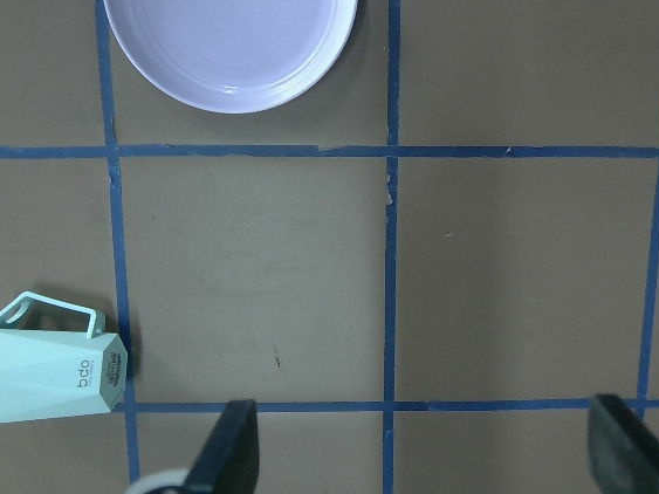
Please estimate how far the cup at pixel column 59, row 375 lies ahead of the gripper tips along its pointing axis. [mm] 262 mm.
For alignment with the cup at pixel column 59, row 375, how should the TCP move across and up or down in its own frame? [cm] 27.0 cm left, 10.1 cm down.
